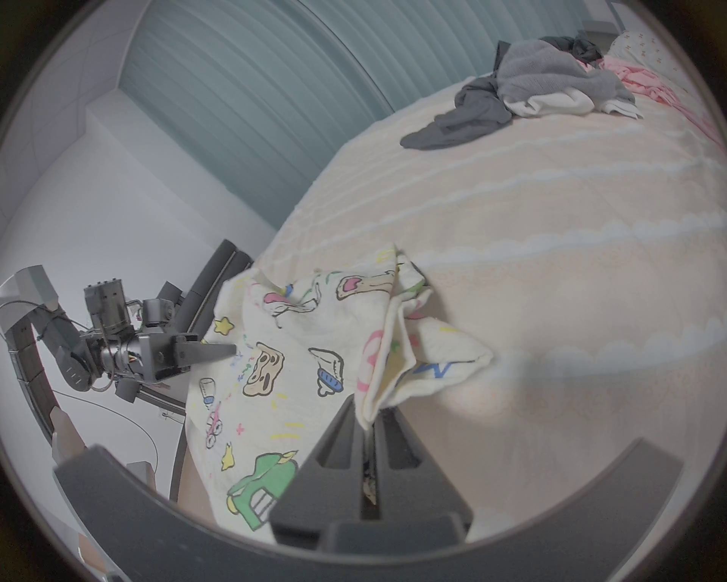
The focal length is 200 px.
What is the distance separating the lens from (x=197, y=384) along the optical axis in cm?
17.0

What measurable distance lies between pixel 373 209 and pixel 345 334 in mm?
205

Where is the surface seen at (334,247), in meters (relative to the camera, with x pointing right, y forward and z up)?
(-0.039, 0.264, 0.060)

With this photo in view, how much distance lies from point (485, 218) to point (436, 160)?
0.162 m

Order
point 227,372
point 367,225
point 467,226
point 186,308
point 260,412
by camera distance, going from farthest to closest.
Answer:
1. point 186,308
2. point 367,225
3. point 227,372
4. point 467,226
5. point 260,412

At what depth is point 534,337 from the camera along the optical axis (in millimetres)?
78

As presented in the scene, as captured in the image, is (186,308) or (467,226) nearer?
(467,226)

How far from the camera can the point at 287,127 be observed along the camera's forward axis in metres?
1.171

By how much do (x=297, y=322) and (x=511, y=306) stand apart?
129 millimetres

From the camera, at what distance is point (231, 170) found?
1.463 m

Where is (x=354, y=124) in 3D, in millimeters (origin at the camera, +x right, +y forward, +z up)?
(-59, 1111, 1161)

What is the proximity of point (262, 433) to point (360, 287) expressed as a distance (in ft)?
0.355

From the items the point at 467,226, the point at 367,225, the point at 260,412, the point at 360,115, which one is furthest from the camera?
the point at 360,115

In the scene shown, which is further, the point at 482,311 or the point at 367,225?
the point at 367,225

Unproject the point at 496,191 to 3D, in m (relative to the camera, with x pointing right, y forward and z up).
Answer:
(0.119, 0.142, 0.089)

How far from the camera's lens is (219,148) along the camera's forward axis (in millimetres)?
1264

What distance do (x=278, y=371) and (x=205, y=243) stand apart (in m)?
2.157

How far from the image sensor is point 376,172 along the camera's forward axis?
344 millimetres

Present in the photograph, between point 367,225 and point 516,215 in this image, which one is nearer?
point 516,215

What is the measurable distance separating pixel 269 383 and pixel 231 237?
2.085m

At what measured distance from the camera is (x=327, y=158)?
1382 mm

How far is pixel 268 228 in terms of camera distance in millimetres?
2036

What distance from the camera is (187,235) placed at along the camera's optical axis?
4.712 ft
